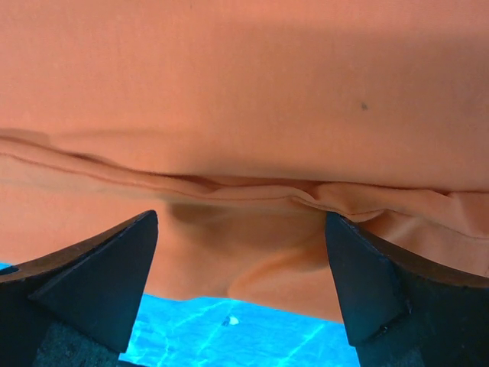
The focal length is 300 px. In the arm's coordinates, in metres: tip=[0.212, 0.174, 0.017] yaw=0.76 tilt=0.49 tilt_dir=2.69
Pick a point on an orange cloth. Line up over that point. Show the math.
Orange cloth: pixel (241, 118)
Spot straight below the gripper: (242, 212)
Offset right in the image ≈ 0.000 m
Offset up in the image ≈ 0.048 m
Image right, in the arm's axes = (cos(yaw), sin(yaw)) = (cos(0.76), sin(0.76)) = (0.725, 0.689)
Image up, in the arm's axes = (-sin(yaw), cos(yaw)) = (-0.689, 0.725)
Move = offset right × image right + offset up × image up = 0.000 × (0.725, 0.689) + 0.048 × (-0.689, 0.725) = (-0.033, 0.035) m
New position = tip + move = (0.212, 0.174) + (-0.033, 0.035) = (0.179, 0.209) m
Length of the move = √((-0.033)² + 0.035²) = 0.048 m
Lined up before moving (within 0.02 m)? 0.048 ≥ 0.02, so no
